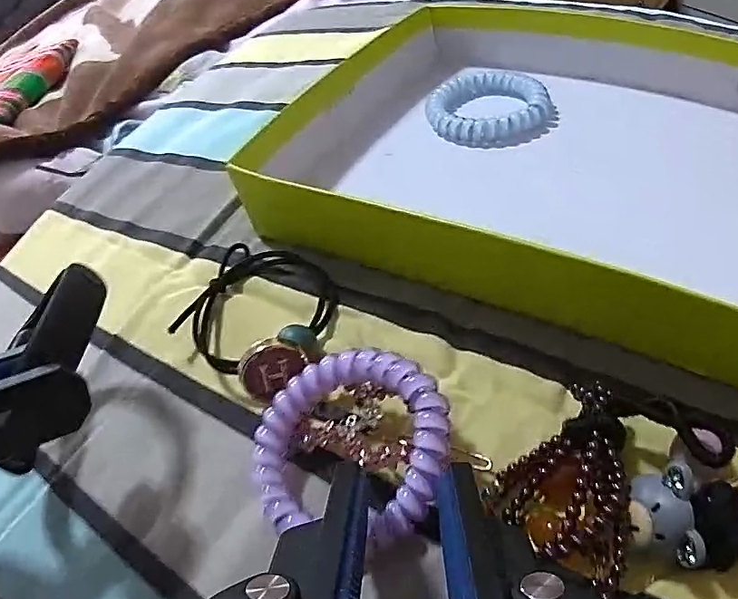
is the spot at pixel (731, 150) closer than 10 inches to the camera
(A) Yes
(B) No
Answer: A
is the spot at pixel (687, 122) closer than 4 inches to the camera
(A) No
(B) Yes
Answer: A
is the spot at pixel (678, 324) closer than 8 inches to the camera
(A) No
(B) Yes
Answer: B
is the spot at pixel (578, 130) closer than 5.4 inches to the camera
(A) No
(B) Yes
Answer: A
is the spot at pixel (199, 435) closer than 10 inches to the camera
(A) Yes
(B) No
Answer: A
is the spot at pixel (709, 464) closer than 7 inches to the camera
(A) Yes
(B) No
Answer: A
